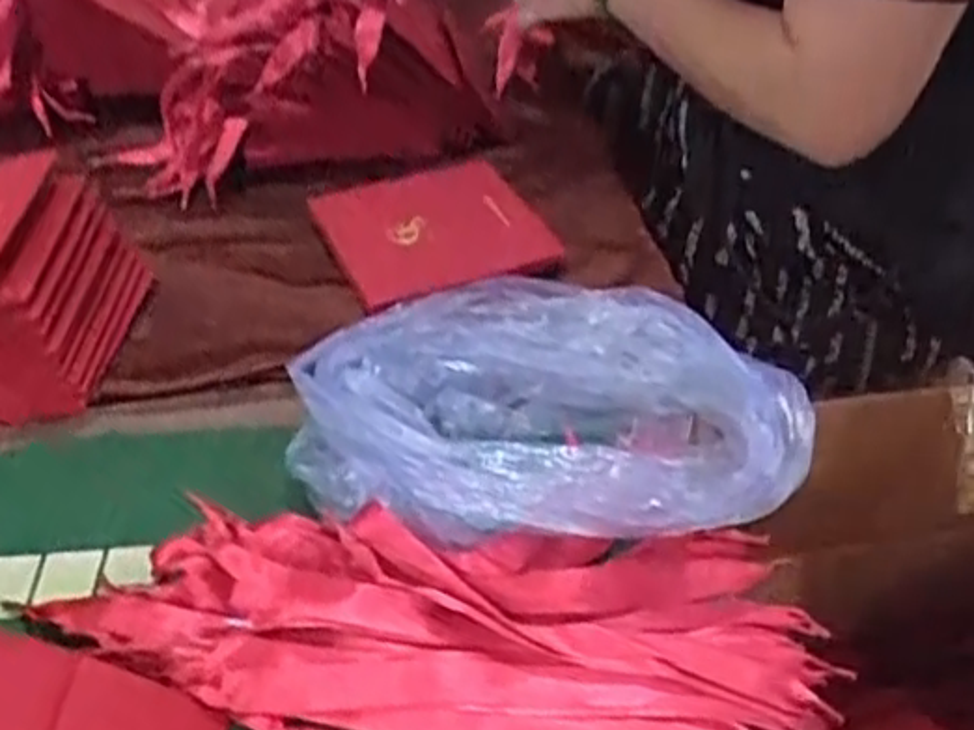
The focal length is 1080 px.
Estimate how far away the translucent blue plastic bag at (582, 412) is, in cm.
58.0
